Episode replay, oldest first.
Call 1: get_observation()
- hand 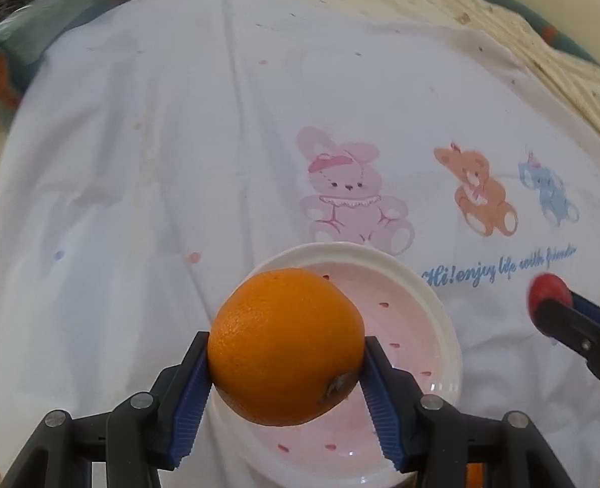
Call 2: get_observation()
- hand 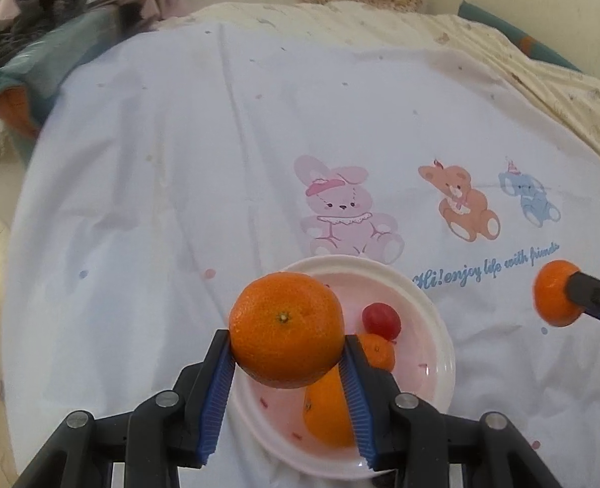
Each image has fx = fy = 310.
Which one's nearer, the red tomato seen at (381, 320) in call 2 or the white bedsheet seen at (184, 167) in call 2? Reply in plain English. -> The red tomato sits closer.
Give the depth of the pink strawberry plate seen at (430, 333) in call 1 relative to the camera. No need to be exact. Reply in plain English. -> About 10 inches.
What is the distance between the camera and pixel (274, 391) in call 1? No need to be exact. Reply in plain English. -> It's about 3 inches away.
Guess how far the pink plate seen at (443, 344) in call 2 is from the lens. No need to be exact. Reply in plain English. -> 10 inches from the camera.
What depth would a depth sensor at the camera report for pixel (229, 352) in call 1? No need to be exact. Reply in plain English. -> I'd say 4 inches.
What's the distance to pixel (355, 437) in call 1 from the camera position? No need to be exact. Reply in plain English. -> Roughly 8 inches.
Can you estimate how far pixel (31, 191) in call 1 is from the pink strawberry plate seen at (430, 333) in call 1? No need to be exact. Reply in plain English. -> They're about 16 inches apart.
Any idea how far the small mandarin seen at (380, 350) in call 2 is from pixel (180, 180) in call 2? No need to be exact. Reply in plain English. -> About 11 inches, straight-line.
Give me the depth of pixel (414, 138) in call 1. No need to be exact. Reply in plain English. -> That's 14 inches.
